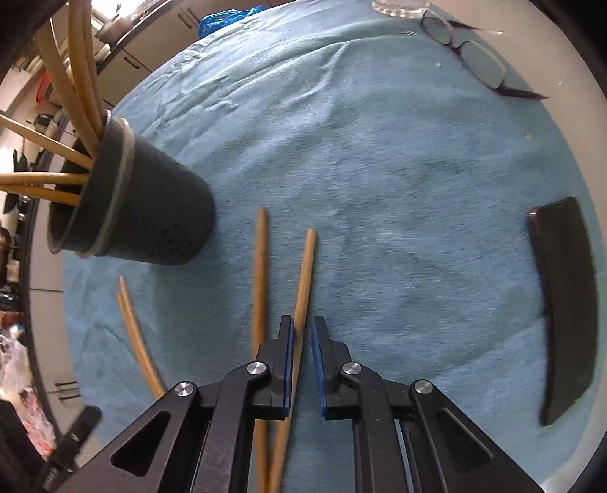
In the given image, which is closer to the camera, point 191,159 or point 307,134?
point 307,134

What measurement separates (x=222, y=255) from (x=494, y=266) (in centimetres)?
17.4

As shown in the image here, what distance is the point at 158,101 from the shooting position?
0.216 m

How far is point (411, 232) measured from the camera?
0.119 m

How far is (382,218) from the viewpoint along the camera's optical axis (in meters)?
0.125

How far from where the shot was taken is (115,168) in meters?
0.072

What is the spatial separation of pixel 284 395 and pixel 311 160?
132mm

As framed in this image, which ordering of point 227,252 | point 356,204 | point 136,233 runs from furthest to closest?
point 227,252
point 356,204
point 136,233

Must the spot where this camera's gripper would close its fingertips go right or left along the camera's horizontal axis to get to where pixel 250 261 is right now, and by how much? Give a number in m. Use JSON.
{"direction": "left", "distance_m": 0.032}

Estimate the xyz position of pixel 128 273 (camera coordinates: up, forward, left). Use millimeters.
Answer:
(-12, 181, 166)

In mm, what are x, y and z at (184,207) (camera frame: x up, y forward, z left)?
(33, 127, 70)

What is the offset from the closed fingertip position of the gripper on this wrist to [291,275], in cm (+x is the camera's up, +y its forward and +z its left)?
(2.8, 0.7, 0.6)

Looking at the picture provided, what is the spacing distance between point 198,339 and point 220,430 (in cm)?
11.4

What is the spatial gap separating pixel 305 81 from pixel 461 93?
131 mm

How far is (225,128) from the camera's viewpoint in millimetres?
167

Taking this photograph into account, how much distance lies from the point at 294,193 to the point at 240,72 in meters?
0.167

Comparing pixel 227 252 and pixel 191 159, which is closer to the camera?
pixel 227 252

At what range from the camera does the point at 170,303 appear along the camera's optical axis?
0.160 m

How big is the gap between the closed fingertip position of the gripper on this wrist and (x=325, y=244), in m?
0.048

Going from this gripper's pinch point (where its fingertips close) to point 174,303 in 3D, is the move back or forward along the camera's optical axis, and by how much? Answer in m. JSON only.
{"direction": "forward", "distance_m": 0.030}

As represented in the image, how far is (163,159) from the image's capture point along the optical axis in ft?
0.357

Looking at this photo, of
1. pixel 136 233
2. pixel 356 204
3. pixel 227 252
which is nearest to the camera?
pixel 136 233

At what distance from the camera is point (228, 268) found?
148mm

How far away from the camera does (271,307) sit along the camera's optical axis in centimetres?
13.7

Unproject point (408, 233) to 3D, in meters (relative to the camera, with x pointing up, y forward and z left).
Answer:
(0.016, 0.120, -0.061)

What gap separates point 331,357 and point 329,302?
4.5 cm

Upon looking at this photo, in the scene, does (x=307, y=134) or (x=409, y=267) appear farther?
(x=307, y=134)
